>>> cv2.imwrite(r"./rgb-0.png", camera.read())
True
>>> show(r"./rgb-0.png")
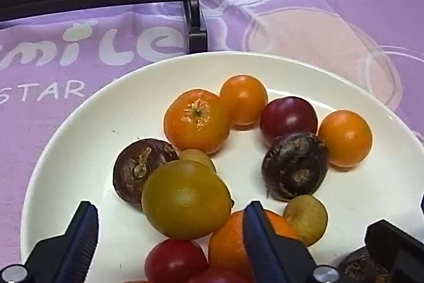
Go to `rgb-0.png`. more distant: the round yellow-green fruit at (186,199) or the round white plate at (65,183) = the round white plate
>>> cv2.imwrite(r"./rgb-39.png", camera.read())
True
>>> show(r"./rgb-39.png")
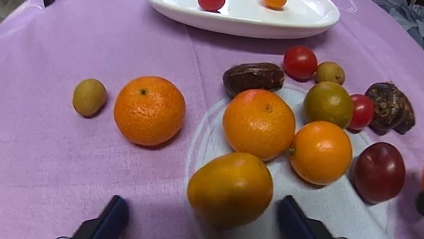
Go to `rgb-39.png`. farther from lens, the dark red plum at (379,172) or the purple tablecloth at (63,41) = the purple tablecloth
